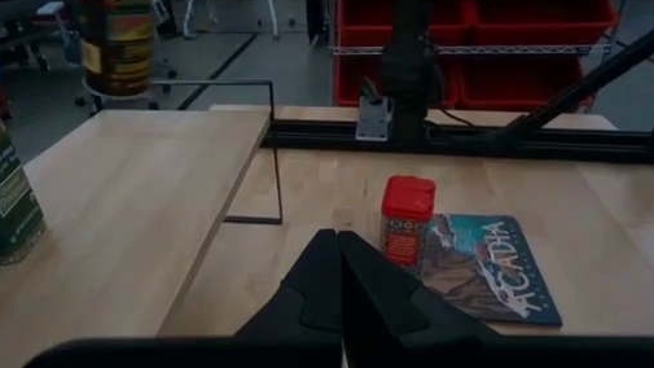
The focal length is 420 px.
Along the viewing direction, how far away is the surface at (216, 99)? The surface at (216, 99) is at a depth of 3034mm.
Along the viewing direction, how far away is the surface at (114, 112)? The surface at (114, 112) is at a depth of 459mm.
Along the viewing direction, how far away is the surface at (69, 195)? The surface at (69, 195) is at a depth of 310mm.
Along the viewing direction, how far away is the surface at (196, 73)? The surface at (196, 73) is at a depth of 3501mm.
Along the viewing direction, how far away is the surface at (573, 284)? The surface at (573, 284) is at a depth of 435mm.
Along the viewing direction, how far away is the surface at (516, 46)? The surface at (516, 46) is at a depth of 1905mm.
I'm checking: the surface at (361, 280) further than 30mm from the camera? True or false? True.
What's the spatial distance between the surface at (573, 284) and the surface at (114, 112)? The estimated distance from the surface at (114, 112) to the surface at (573, 284) is 521mm.
